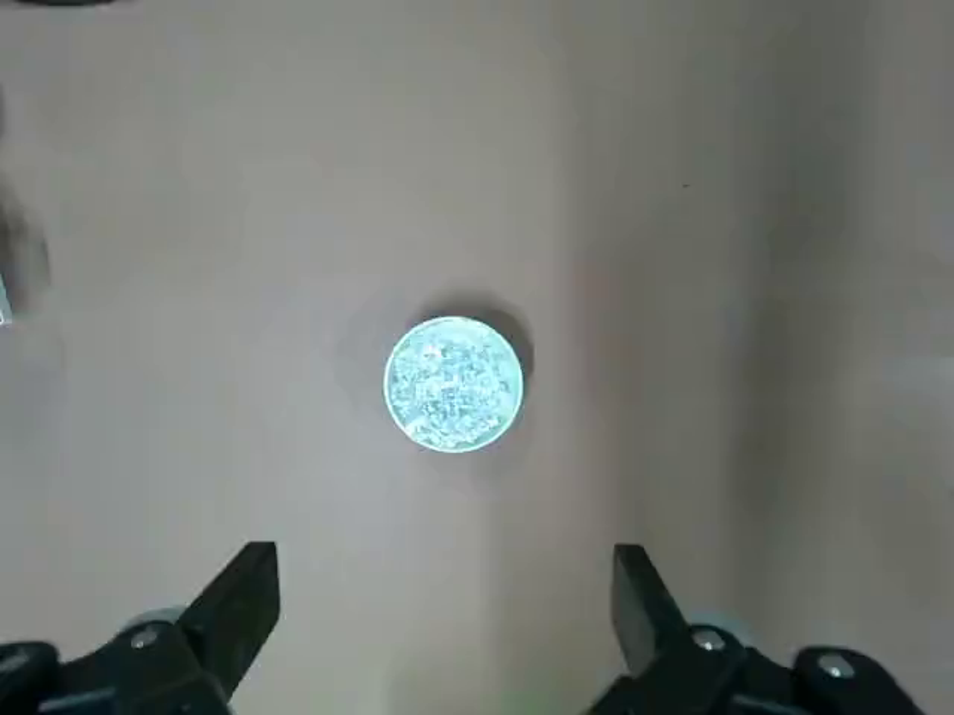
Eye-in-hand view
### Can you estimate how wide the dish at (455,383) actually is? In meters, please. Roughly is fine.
0.14 meters

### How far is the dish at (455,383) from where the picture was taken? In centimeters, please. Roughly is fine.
58 centimeters

